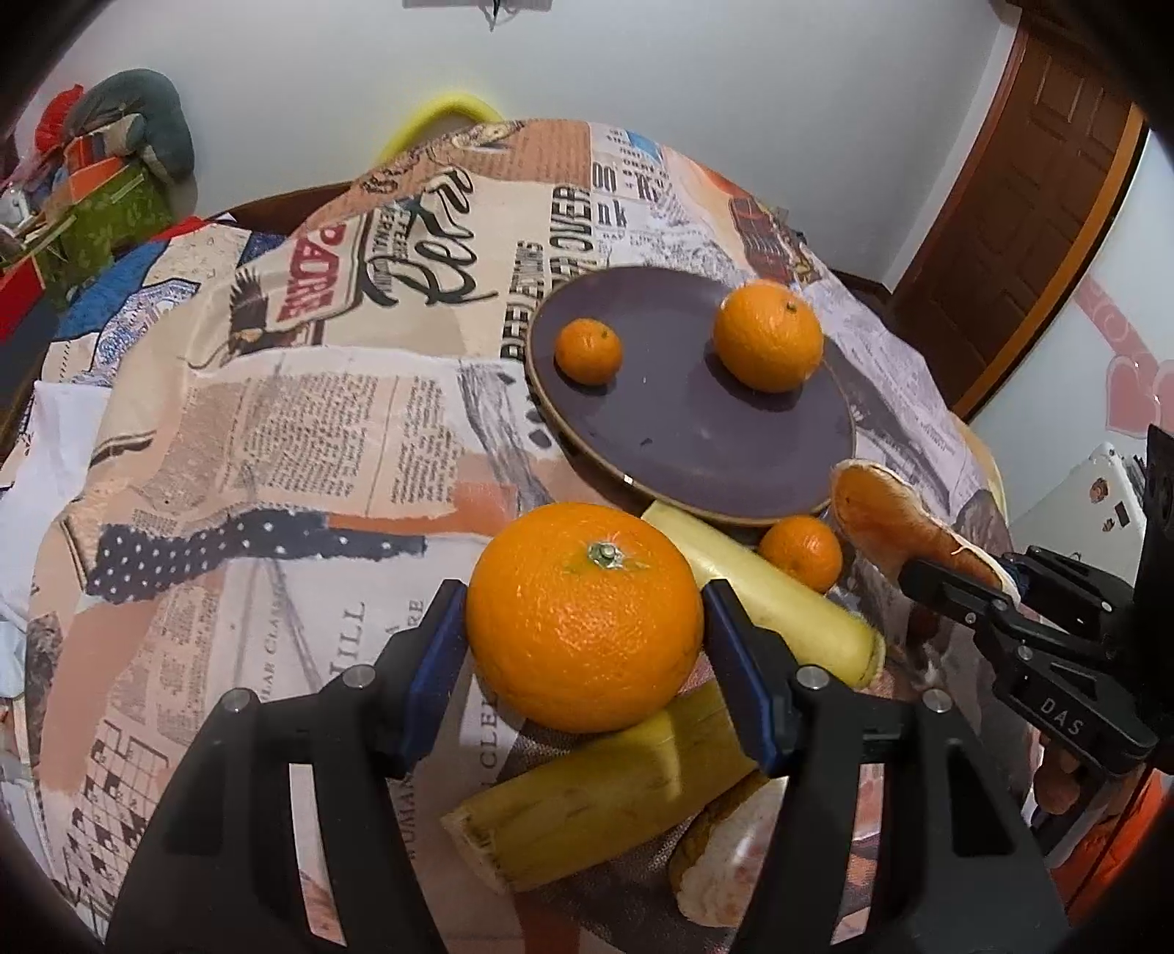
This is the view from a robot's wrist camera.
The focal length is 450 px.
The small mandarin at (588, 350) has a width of 34 mm.
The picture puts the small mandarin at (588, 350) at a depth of 209 mm.
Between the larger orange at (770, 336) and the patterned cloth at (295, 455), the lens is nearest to the patterned cloth.
